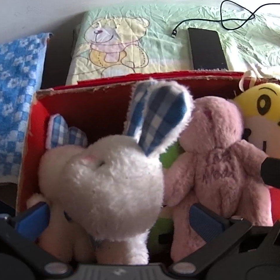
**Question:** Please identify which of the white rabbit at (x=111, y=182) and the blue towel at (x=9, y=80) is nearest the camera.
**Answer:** The white rabbit

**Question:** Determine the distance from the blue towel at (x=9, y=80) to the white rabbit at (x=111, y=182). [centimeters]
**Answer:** 44.0 centimeters

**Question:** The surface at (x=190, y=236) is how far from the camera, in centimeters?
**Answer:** 15.9 centimeters

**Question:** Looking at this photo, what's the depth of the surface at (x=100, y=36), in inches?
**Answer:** 17.8 inches

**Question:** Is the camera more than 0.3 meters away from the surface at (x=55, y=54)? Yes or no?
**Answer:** Yes

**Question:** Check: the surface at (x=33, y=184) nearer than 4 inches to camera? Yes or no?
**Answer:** No

